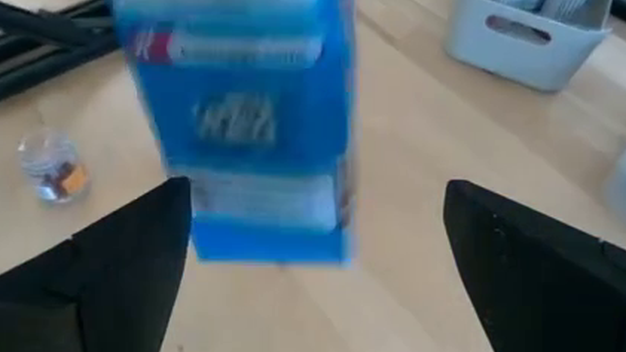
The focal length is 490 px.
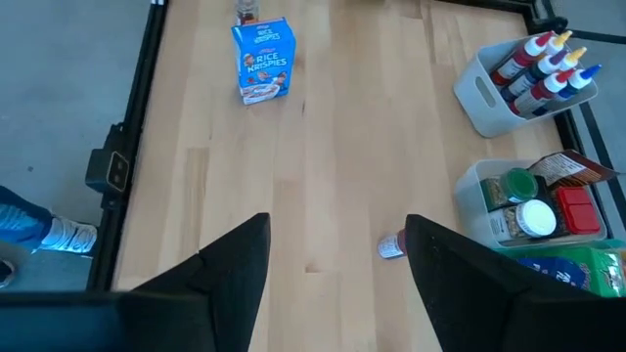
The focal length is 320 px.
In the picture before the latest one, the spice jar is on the left.
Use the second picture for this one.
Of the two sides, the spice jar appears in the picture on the right.
